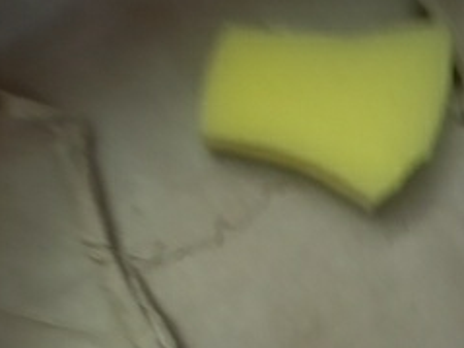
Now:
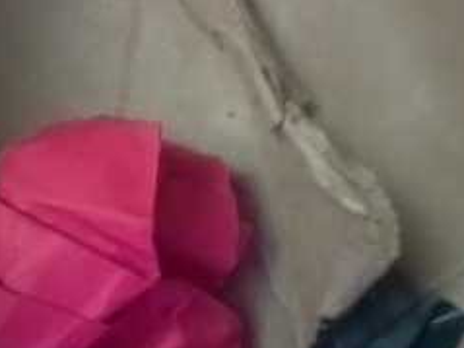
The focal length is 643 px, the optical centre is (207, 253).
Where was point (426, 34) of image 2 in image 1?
out of view
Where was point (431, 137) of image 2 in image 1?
out of view
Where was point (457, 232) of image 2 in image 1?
out of view
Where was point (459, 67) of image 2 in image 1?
out of view
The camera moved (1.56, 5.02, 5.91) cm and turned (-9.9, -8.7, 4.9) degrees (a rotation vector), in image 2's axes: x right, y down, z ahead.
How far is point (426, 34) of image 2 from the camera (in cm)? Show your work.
Match in image 1: out of view, so can't triangulate
Estimated depth ≈ 13.1 cm
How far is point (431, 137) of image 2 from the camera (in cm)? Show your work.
Match in image 1: out of view, so can't triangulate
Estimated depth ≈ 13.3 cm
